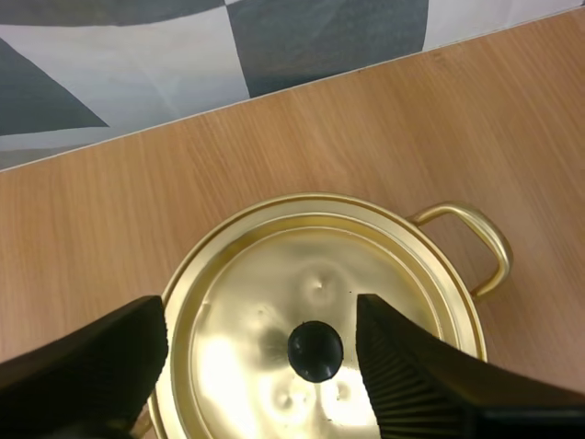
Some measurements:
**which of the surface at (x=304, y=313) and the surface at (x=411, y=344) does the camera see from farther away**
the surface at (x=304, y=313)

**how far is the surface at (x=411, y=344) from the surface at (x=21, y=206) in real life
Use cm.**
32.1 centimeters

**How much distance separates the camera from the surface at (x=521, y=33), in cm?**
31.2 centimeters

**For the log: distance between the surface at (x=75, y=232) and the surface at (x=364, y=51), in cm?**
27.6 centimeters

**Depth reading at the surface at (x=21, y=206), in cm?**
28.6 centimeters

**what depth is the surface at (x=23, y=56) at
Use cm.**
26.6 centimeters

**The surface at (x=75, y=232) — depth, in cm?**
27.9 centimeters

